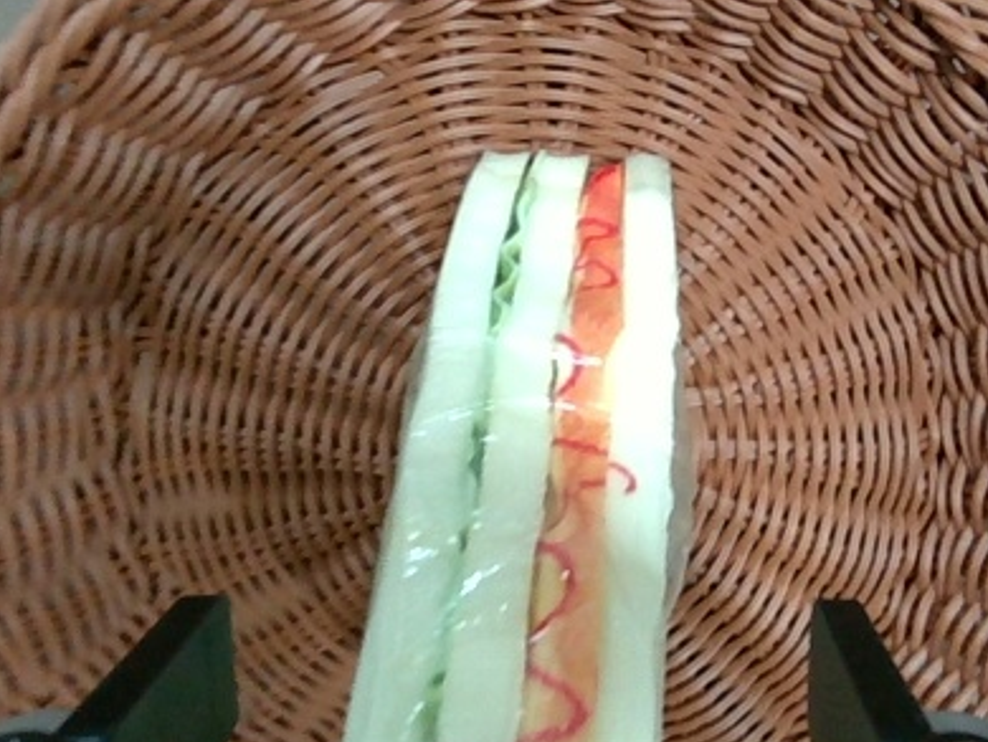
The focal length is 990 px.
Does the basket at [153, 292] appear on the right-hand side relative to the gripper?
no

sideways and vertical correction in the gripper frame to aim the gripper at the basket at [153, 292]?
104 millimeters to the left, 38 millimeters up

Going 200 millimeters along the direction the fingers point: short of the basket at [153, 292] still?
no

